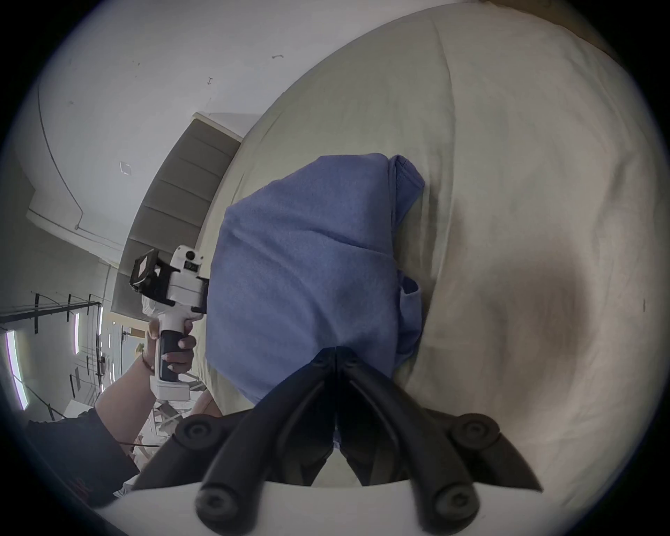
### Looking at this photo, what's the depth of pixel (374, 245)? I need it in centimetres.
10.0 cm

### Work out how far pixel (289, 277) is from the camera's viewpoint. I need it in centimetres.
12.2 cm

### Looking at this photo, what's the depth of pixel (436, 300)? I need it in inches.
3.5 in

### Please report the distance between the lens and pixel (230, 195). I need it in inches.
19.0 in

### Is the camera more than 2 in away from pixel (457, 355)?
yes

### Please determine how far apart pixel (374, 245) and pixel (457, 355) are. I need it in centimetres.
6.9 cm

